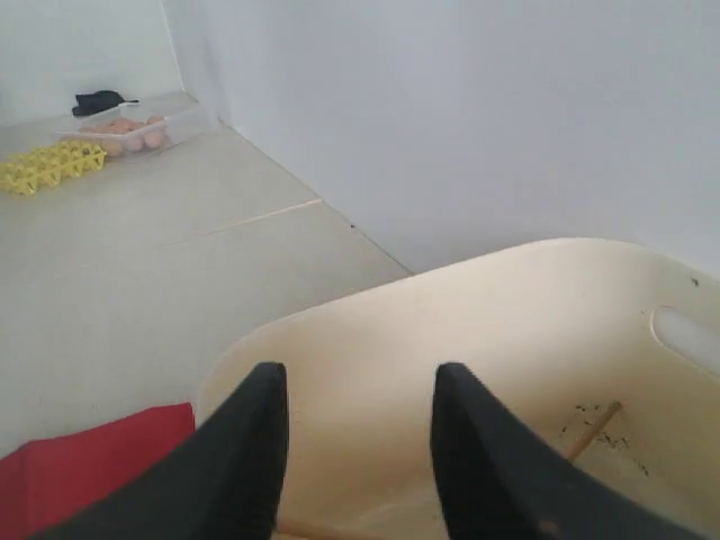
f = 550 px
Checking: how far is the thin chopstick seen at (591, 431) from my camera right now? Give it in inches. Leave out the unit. 13.9
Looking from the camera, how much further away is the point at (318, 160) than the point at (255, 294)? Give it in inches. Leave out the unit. 7.5
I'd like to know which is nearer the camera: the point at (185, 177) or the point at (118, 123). point at (185, 177)
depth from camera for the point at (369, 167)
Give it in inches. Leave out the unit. 24.7
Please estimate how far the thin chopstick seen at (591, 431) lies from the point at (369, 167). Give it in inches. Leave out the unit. 14.6
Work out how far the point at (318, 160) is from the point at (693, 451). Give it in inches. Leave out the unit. 23.6
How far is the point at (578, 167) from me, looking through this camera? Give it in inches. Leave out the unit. 13.0
